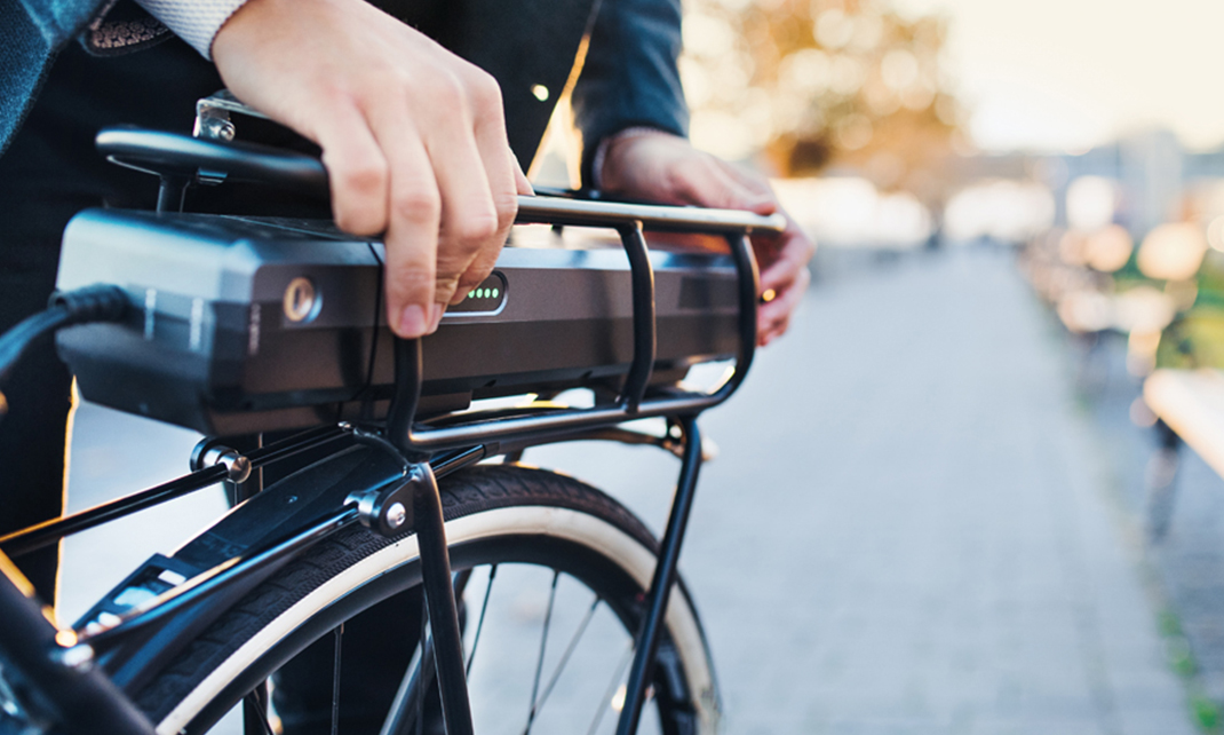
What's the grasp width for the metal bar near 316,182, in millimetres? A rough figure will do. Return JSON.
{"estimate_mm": 13}
